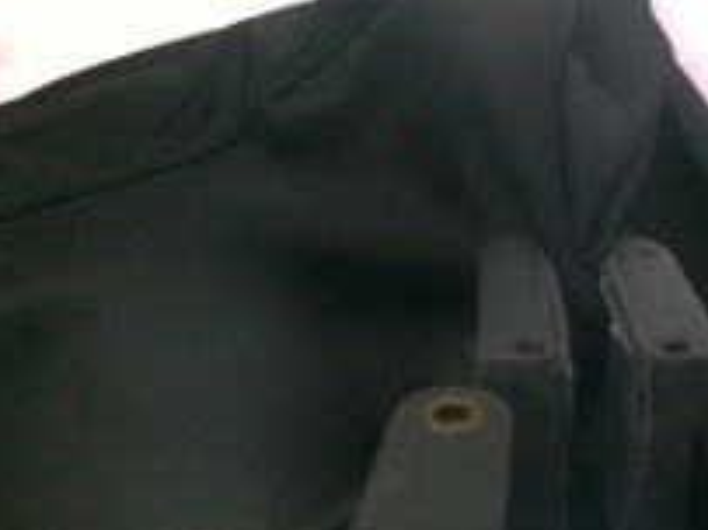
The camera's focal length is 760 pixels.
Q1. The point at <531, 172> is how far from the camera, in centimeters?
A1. 14.9 centimeters.

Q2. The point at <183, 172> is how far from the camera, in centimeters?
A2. 20.0 centimeters.

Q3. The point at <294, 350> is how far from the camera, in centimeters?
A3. 16.7 centimeters.

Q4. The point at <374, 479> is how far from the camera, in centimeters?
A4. 6.7 centimeters.

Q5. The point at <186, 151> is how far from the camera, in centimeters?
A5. 20.2 centimeters.

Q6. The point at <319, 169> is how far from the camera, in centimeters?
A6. 18.4 centimeters.

